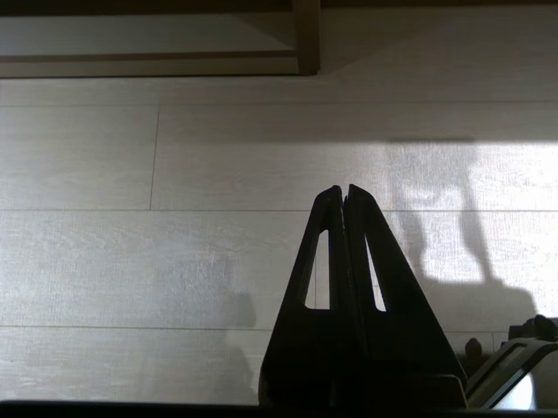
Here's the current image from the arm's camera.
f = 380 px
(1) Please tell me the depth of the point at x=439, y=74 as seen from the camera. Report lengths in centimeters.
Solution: 65.4 centimeters
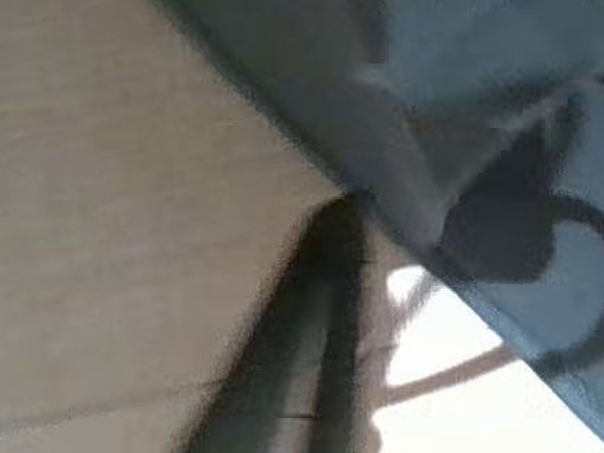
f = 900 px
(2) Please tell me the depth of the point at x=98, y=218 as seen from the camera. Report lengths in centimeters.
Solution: 25.0 centimeters
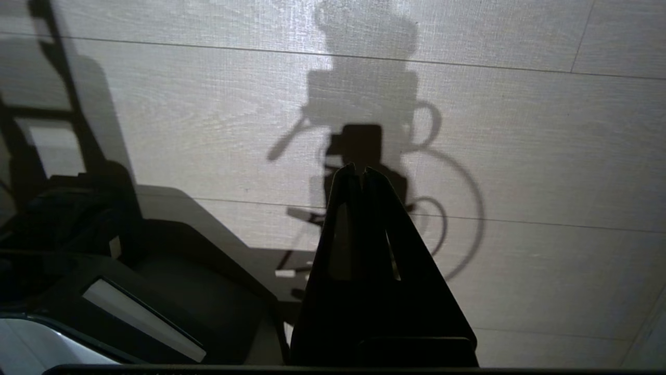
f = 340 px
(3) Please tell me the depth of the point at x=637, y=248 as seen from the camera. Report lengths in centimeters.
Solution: 47.2 centimeters
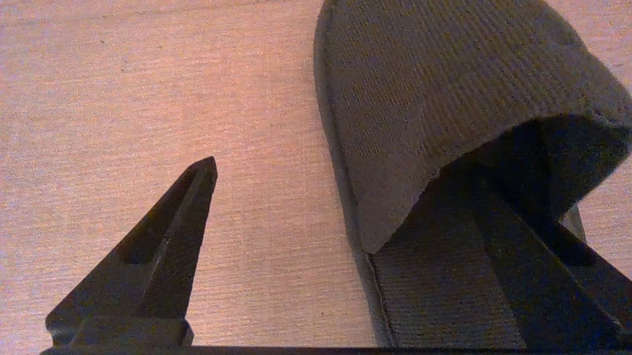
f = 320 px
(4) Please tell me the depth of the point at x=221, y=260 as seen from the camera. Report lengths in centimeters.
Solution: 16.6 centimeters
